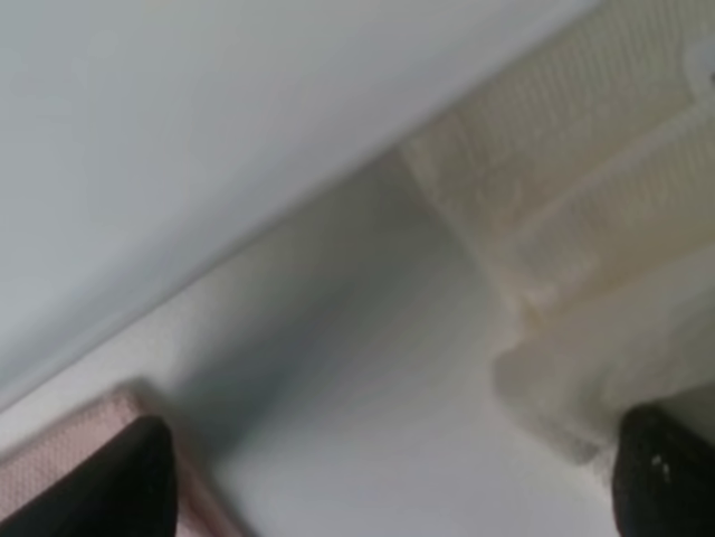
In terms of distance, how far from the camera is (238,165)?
112mm

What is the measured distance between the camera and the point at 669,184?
0.115 metres

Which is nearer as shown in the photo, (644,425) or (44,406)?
(644,425)

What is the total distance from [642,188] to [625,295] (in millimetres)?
19

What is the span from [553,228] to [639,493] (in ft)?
0.143

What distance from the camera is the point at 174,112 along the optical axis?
0.358 ft

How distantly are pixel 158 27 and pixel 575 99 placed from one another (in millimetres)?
67

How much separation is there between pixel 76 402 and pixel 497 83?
0.092 m

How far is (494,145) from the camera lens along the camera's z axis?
113mm

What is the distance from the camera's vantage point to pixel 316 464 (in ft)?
0.423

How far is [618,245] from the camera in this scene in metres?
0.117

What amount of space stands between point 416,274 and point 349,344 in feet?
0.058

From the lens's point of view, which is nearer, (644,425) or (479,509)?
(644,425)

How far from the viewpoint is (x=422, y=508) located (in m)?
0.133

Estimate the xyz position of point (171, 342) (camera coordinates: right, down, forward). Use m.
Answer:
(-0.033, 0.014, 0.121)

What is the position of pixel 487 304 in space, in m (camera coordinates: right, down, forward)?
(0.023, 0.007, 0.121)

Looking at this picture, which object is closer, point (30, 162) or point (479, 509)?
point (30, 162)

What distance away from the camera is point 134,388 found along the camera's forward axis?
0.123 m

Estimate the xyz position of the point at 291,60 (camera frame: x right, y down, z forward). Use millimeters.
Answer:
(-10, -32, 108)

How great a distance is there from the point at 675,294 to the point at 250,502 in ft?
0.281

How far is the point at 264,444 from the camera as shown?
0.127m
